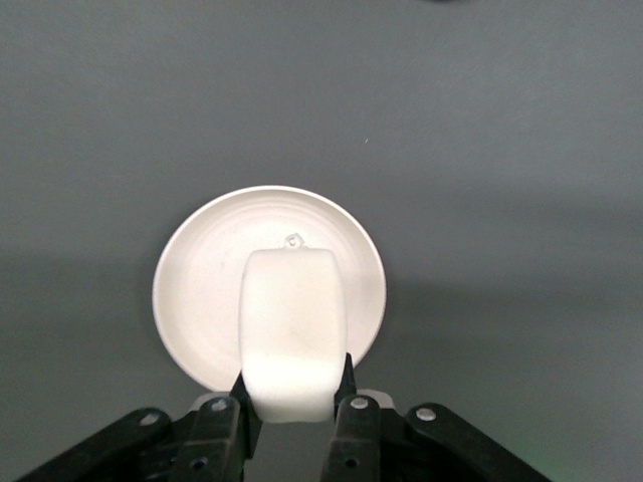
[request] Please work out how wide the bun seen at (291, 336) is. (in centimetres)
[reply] about 3.5 centimetres
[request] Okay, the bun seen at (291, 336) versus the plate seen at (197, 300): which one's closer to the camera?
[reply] the bun
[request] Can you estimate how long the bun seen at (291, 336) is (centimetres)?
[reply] about 6.0 centimetres
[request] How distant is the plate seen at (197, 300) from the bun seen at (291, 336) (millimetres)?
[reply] about 239 millimetres
